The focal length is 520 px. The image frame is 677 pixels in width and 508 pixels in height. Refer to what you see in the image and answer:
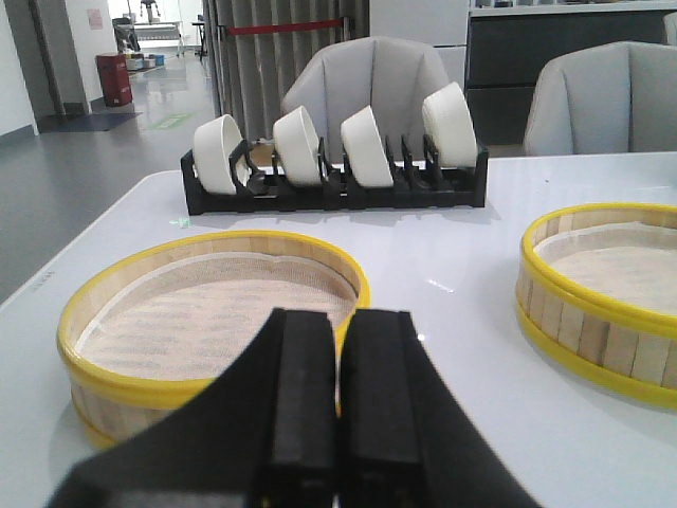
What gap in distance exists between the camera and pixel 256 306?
44.3 cm

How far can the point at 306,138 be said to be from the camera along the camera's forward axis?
0.682 meters

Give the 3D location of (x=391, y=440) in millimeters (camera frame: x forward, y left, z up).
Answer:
(74, -7, -30)

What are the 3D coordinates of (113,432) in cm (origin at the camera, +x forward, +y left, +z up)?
(32.1, 13.9, -12.4)

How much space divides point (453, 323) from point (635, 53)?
877 millimetres

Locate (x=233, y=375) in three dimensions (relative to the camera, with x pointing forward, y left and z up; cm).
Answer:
(8.7, 1.8, -2.4)

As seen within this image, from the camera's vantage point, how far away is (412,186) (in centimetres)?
71.1

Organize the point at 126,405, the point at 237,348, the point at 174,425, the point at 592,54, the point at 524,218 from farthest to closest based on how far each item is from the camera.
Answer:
the point at 592,54 → the point at 524,218 → the point at 237,348 → the point at 126,405 → the point at 174,425

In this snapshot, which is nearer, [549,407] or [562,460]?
[562,460]

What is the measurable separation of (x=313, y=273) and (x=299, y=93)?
1055 mm

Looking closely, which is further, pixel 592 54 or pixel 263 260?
pixel 592 54

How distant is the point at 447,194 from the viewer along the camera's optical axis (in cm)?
68.9

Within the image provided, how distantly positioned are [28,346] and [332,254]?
27.1 cm

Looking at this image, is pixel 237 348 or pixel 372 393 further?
pixel 237 348

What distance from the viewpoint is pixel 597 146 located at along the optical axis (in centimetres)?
101.5

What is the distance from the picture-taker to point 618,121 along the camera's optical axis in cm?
102.7

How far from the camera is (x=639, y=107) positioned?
101.6 cm

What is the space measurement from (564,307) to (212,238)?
1.001 ft

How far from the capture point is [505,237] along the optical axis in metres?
0.608

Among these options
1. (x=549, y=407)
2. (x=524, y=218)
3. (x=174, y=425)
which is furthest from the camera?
(x=524, y=218)

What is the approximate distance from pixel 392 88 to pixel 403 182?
0.815m

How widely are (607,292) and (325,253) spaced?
0.237 m

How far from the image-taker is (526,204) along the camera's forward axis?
2.300 ft
